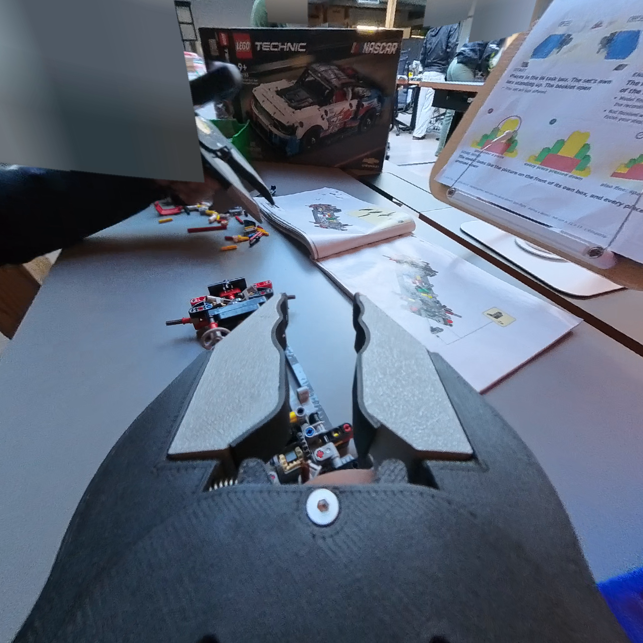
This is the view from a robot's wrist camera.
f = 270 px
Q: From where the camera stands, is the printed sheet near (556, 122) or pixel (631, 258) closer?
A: Pixel (631, 258), I think.
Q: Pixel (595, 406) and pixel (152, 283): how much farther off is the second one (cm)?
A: 11 centimetres farther.
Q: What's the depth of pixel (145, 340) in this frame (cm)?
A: Roughly 27 centimetres.
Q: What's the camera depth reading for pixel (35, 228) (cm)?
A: 37 centimetres or so.
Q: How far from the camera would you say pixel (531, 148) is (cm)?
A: About 34 centimetres from the camera.
